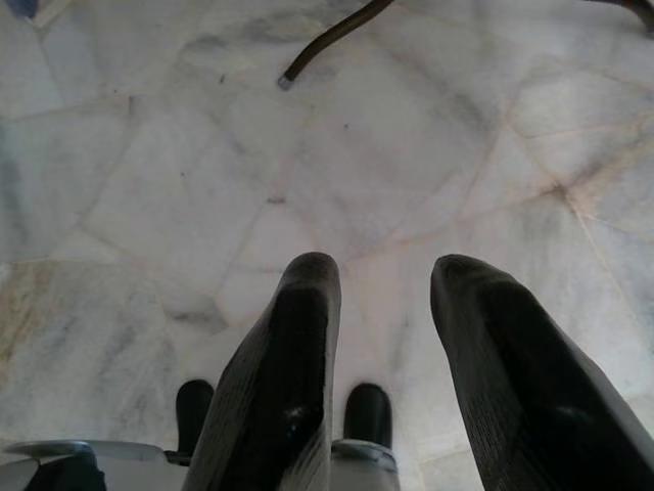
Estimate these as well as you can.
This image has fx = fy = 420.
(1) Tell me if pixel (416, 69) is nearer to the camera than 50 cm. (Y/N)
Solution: N.
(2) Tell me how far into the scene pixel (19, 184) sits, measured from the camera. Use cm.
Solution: 86.6
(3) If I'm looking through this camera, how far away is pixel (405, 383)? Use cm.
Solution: 64.3
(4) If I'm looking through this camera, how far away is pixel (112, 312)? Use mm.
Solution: 746
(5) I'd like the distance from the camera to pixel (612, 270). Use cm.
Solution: 63.4
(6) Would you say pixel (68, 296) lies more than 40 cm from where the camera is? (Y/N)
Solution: Y.
